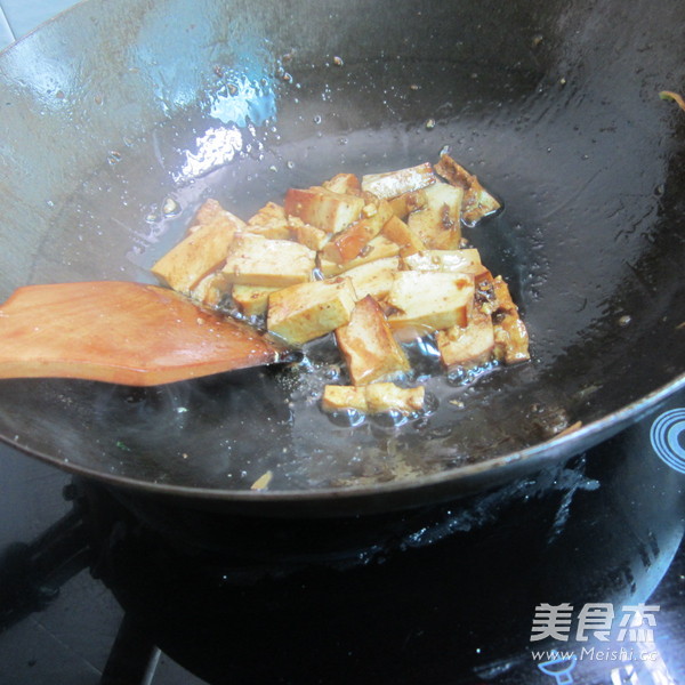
Operator: Now find how far the surface at (578, 313) is from the sliced food piece at (373, 399). [mm]
Robot: 80 mm
Operator: Verify: the surface at (500, 104) has smaller depth from the camera than the sliced food piece at (373, 399). Reply YES or NO.
Robot: NO
Operator: For this image, determine the depth of the stir-fried food. [mm]
Robot: 308 mm
Operator: between the diced dried tofu at (268, 262) and the surface at (469, 63) which is further from camera
Robot: the surface at (469, 63)
